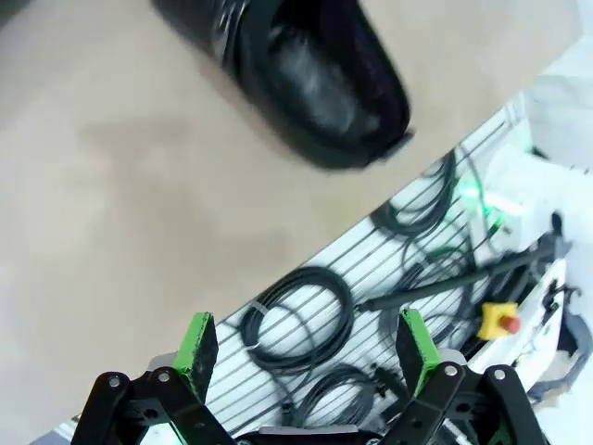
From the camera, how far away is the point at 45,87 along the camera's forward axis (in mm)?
172

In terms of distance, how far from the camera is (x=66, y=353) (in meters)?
0.23

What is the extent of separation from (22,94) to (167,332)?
0.740 ft

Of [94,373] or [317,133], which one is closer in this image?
[317,133]

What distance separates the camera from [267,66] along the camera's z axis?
0.495 feet

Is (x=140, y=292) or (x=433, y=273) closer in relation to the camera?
(x=140, y=292)

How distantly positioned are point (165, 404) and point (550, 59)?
0.56m

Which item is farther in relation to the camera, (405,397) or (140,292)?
(405,397)

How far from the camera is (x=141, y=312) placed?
0.25m

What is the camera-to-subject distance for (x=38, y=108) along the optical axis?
0.17 metres

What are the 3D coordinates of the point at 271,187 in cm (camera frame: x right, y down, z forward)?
(-1.9, -3.0, 25.7)

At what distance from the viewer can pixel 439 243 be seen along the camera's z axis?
1.796 ft

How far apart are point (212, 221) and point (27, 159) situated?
15.3cm

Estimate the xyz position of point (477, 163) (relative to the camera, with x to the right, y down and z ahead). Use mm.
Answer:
(317, -108, 517)

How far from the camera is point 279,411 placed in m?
0.53

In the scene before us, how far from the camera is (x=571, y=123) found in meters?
1.22

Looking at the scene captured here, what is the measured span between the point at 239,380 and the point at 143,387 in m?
0.44

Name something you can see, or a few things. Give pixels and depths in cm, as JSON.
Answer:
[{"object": "red emergency-stop button", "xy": [503, 321], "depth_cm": 59.2}, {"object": "green indicator light", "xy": [473, 193], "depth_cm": 52.7}]
